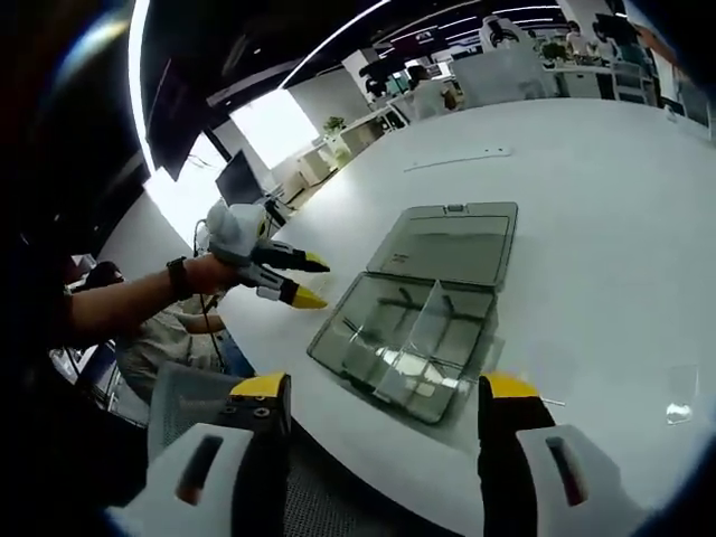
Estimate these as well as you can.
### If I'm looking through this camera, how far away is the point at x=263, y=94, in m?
3.578 m or so.

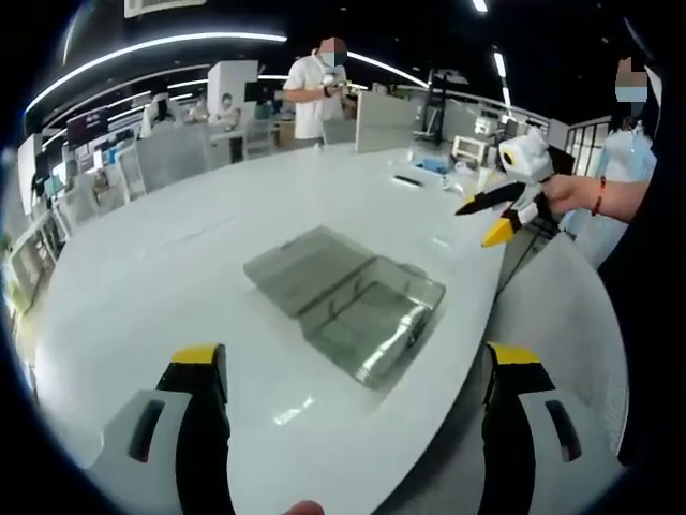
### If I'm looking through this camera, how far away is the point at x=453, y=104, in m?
4.235 m or so.

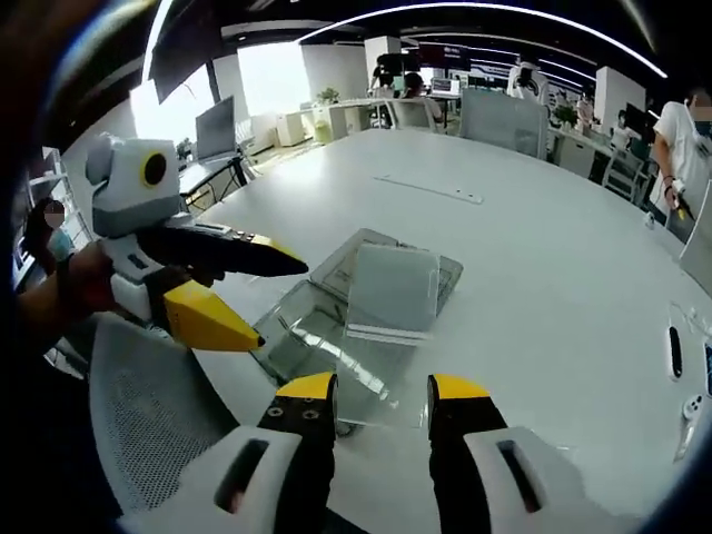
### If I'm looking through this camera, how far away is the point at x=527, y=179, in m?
0.577 m or so.

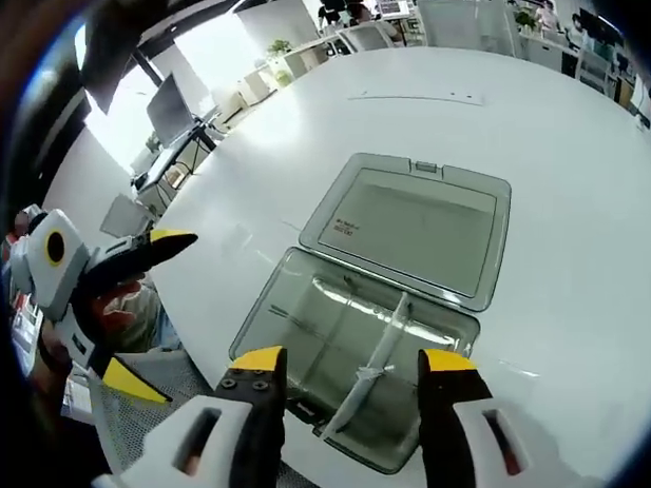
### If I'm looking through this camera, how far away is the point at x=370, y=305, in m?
0.185 m or so.

